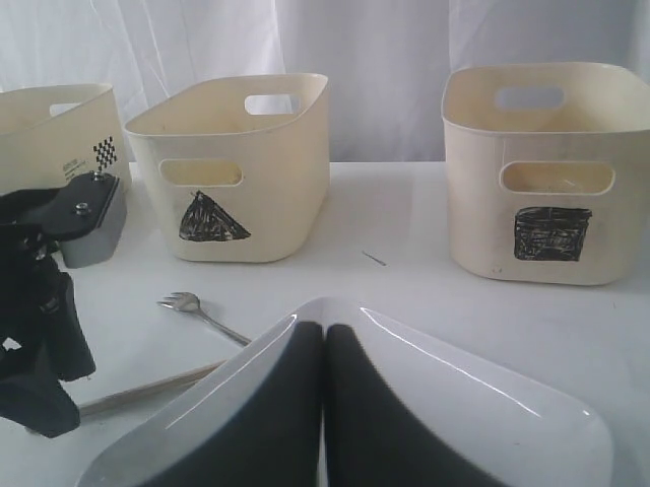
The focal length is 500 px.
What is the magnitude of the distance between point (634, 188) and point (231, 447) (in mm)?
417

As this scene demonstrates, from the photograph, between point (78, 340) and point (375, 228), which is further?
point (375, 228)

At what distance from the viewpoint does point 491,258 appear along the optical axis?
0.466 m

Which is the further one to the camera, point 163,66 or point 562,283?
point 163,66

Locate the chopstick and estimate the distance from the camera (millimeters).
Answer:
[153, 391], 391 millimeters

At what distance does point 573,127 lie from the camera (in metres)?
0.603

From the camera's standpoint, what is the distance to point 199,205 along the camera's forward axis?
0.511m

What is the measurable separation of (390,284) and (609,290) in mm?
194

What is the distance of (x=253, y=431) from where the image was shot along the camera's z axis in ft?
0.235

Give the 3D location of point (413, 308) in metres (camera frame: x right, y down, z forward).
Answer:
(0.081, 0.078, 0.453)

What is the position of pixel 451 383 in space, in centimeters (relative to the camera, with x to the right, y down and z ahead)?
(8.9, 11.2, 35.2)

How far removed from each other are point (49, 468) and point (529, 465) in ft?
1.021

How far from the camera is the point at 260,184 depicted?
0.489m

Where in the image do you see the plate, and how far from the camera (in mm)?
(476,396), 342 mm

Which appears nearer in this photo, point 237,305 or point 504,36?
point 237,305

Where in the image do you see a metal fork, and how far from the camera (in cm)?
[198,309], 48.2 cm

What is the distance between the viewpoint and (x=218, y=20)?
78.0 centimetres

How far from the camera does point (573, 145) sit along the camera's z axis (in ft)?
1.248

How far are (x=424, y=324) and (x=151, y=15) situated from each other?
26.18 inches

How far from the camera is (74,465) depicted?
1.118 feet
